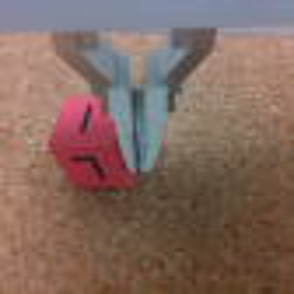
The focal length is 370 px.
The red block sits 6 inches from the camera.
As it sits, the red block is 2 inches tall.
